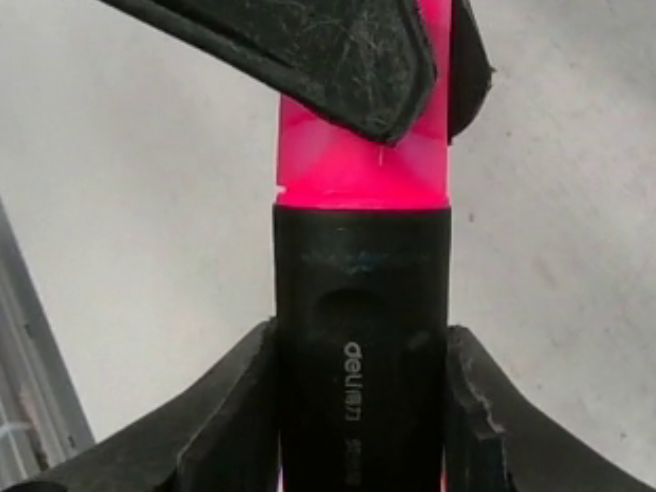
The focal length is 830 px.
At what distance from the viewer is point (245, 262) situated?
0.363 m

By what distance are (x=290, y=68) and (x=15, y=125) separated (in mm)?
400

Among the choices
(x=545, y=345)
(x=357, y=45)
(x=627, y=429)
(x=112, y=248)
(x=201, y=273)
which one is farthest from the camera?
(x=112, y=248)

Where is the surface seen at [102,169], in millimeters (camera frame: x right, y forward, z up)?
(-113, 428, 38)

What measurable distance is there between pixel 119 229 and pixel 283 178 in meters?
0.295

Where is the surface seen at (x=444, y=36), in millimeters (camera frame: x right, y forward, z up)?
(17, 121, 31)

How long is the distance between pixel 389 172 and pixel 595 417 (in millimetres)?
179

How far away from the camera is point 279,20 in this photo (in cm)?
11.6

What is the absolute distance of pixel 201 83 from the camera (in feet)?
1.329

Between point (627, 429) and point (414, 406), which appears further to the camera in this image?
point (627, 429)

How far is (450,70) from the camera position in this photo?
0.124 m

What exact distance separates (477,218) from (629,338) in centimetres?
7.3

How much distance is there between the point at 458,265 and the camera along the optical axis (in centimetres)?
30.8

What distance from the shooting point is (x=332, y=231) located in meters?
0.125

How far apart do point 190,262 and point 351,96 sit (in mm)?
276

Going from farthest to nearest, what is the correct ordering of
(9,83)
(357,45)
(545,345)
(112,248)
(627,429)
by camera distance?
(9,83) → (112,248) → (545,345) → (627,429) → (357,45)

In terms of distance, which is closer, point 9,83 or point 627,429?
point 627,429

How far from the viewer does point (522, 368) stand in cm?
28.5

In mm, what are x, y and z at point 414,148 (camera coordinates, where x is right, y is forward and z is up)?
(13, 124, 15)

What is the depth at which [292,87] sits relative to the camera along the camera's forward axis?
0.384 feet

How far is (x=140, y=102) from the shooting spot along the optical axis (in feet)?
1.395

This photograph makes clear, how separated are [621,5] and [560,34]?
0.080 feet

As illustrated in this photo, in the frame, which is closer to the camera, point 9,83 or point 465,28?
point 465,28
